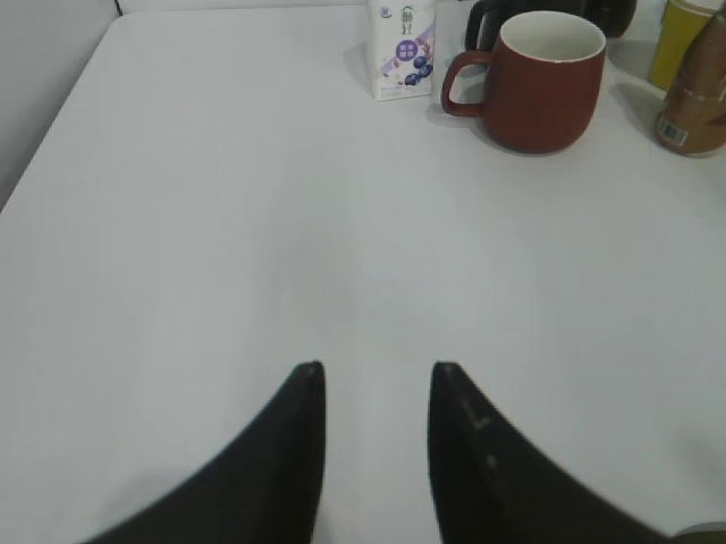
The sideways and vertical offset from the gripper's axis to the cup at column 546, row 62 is 12.3 centimetres right and 5.9 centimetres up.
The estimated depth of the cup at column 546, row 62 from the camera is 39.1 centimetres.
